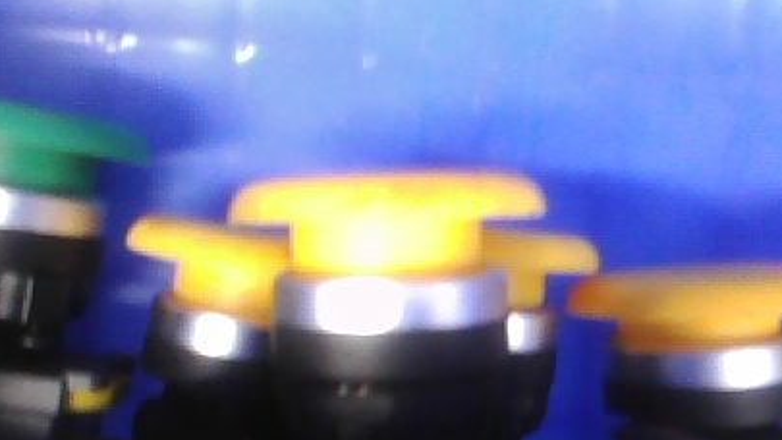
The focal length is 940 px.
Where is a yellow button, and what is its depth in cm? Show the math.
Position in the image: (699, 307)
Edges: (701, 267), (707, 348)
Apparent size = √((707 − 701)² + (348 − 267)²) = 81 px
True size ≈ 1.2 cm
Depth = focal length × true size / apparent size = 940 × 1.2 / 81 = 13.9 cm
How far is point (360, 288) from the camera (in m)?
0.108
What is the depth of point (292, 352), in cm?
11.2
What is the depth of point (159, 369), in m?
0.138
